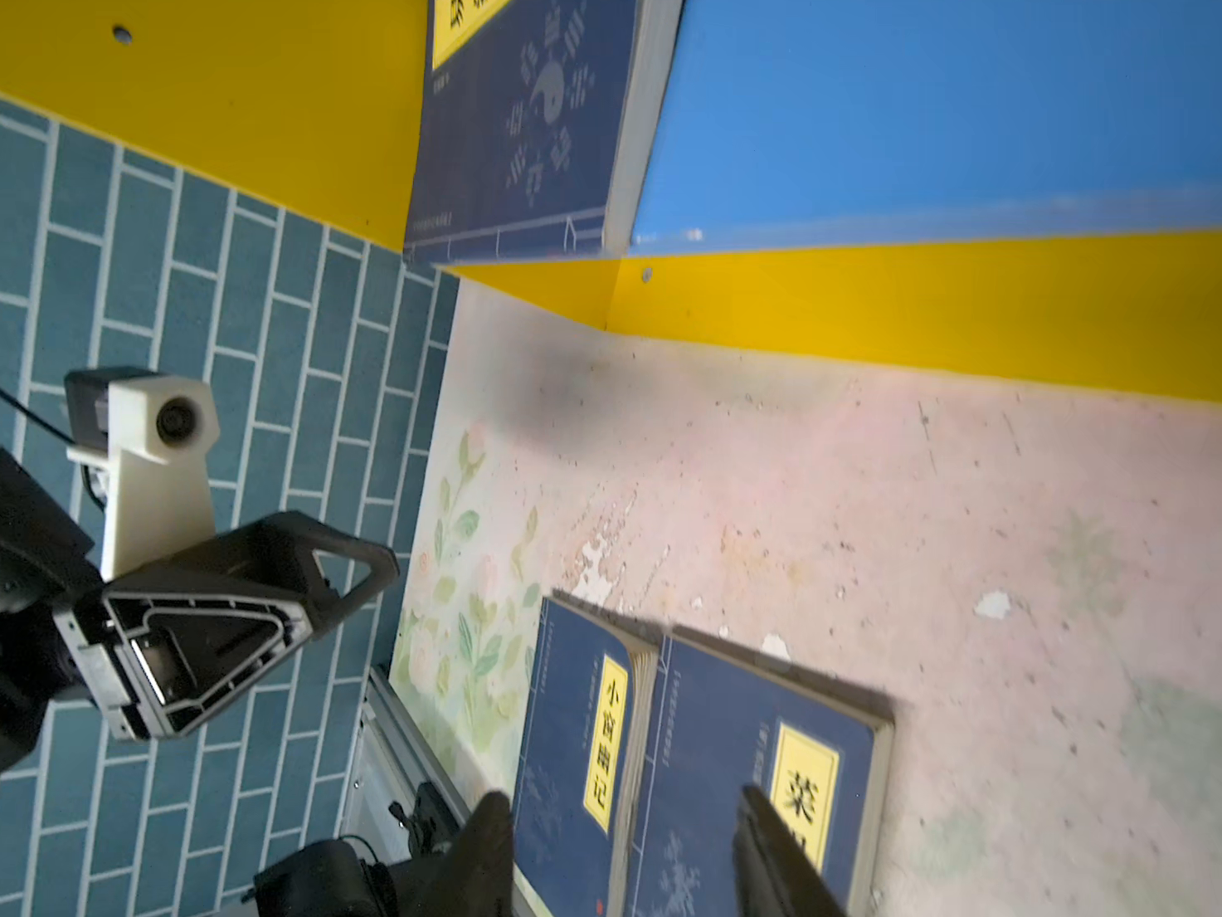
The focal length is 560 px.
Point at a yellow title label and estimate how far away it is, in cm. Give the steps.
Location: (613, 675)
Edge pixels: (595, 819), (617, 662)
Apparent size = √((617 − 595)² + (819 − 662)²) = 159 px
True size ≈ 9.1 cm
Distance = focal length × true size ÷ apparent size = 560 × 9.1 ÷ 159 = 32.1 cm
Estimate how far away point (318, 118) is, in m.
0.263
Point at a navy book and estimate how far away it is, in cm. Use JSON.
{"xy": [542, 74], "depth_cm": 19.6}
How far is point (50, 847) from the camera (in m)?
0.543
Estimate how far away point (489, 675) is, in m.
0.486
